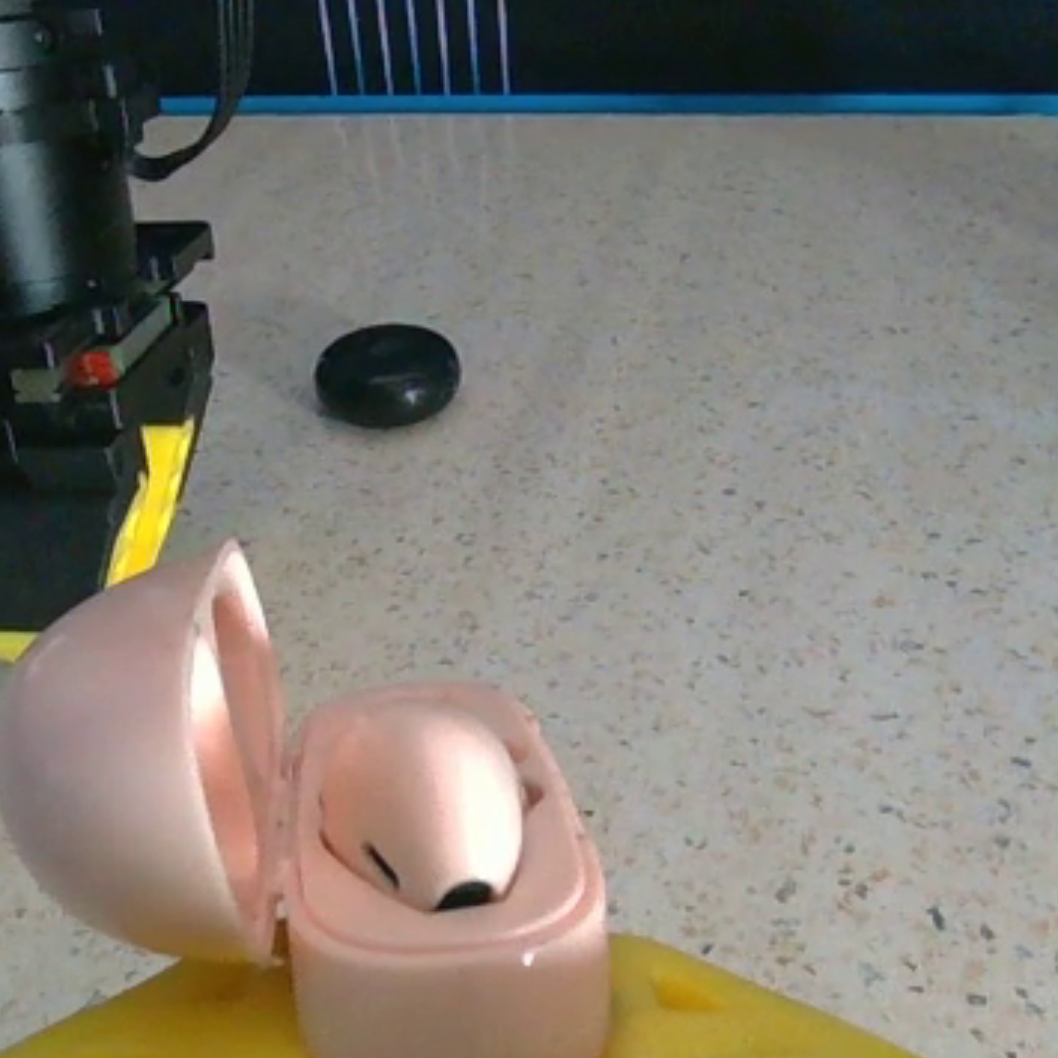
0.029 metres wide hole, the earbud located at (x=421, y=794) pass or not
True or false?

True.

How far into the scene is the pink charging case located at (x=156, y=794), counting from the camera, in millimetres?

64

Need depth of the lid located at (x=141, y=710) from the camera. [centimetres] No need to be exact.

7

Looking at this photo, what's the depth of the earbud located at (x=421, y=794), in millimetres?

69

